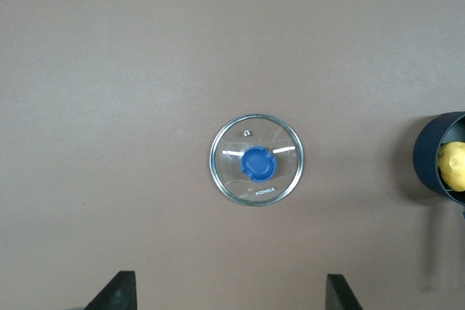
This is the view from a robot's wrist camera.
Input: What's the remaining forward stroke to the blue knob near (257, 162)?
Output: 39.2 centimetres
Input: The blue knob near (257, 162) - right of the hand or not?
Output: yes
